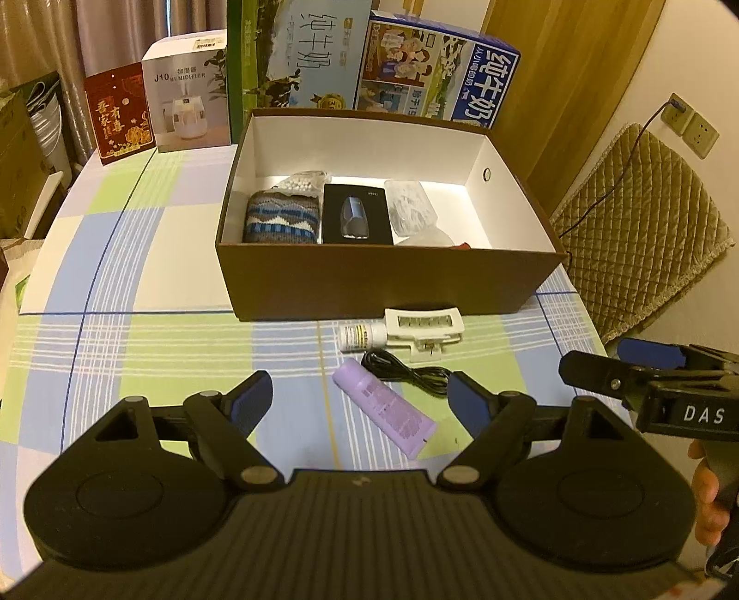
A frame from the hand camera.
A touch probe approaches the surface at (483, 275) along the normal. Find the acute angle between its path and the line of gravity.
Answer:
90°.
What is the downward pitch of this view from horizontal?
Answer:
56°.
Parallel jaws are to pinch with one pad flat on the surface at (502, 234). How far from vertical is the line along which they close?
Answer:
90°.
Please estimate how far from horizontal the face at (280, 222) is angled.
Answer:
4°.
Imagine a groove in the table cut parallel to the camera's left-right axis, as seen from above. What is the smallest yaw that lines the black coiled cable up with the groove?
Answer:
17°.
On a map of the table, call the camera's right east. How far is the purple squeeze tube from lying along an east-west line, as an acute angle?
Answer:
38°.
